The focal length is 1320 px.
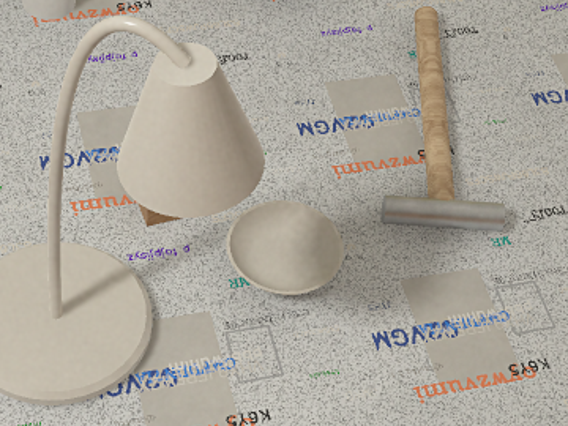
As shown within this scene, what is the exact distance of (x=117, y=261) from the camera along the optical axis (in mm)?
1133

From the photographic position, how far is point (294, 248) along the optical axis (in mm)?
1177

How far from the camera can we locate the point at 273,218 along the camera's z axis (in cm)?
118.6

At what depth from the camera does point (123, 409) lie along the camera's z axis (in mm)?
1063

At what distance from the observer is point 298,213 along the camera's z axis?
46.69 inches

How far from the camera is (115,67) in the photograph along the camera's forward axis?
1.303 metres

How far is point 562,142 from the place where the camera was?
129.7 cm

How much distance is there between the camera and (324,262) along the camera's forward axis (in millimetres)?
1165
